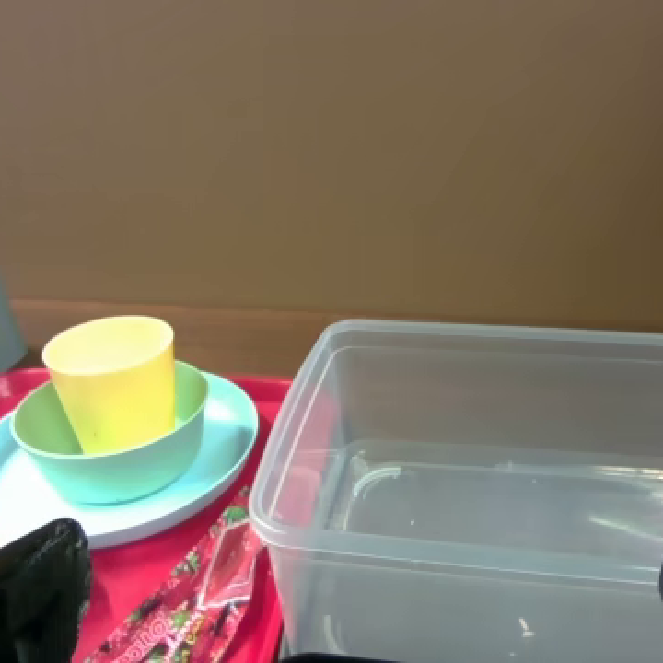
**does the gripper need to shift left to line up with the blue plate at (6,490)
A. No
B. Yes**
B. Yes

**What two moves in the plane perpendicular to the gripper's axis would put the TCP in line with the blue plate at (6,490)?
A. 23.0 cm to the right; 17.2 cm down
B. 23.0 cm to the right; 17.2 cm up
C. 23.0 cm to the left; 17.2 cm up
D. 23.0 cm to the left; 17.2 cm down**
D. 23.0 cm to the left; 17.2 cm down

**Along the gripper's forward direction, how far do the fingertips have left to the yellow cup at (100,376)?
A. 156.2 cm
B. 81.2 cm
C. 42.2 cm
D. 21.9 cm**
D. 21.9 cm

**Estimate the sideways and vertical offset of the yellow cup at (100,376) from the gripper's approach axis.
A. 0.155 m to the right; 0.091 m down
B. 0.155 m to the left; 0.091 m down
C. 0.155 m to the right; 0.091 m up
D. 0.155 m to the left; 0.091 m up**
B. 0.155 m to the left; 0.091 m down

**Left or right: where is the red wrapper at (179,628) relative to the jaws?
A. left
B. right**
A. left

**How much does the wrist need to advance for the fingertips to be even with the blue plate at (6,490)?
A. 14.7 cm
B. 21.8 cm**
B. 21.8 cm

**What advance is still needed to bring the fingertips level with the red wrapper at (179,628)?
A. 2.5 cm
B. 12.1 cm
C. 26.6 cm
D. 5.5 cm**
B. 12.1 cm

